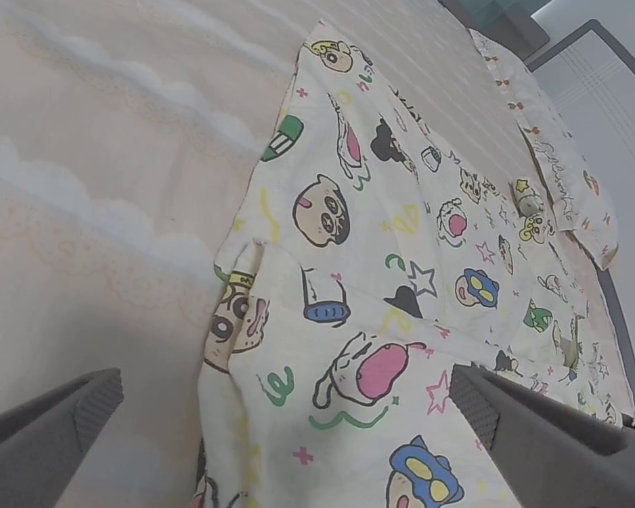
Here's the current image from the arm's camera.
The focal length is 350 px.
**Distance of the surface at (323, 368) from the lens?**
14.3 cm

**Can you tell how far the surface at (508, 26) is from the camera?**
128.6 cm

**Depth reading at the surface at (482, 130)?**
52.2 cm

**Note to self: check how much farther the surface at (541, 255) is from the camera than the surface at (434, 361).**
22.4 cm

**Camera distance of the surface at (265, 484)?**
10.6 cm

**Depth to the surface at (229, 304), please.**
13.5 cm

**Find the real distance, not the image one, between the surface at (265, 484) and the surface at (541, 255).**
43.7 cm

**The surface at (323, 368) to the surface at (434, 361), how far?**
7.8 cm

